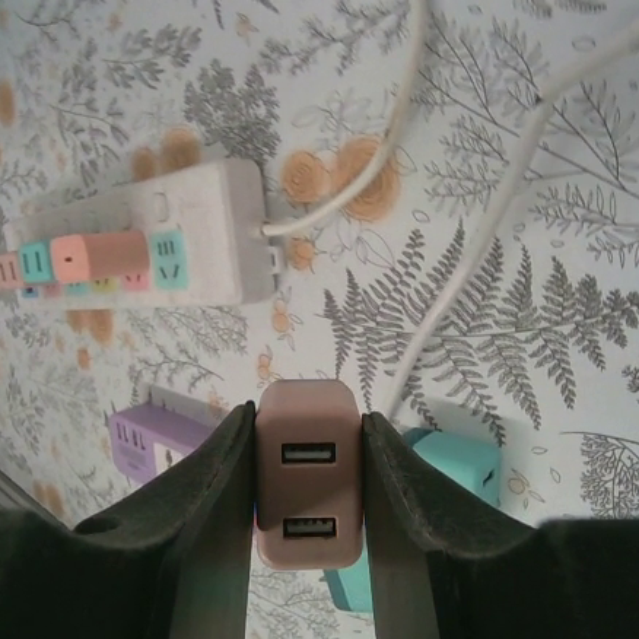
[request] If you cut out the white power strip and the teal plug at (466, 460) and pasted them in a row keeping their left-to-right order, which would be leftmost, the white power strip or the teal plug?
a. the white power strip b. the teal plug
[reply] a.
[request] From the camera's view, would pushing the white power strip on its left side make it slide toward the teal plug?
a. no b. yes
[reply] b.
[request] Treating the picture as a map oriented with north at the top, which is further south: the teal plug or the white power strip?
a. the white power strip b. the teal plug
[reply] b.
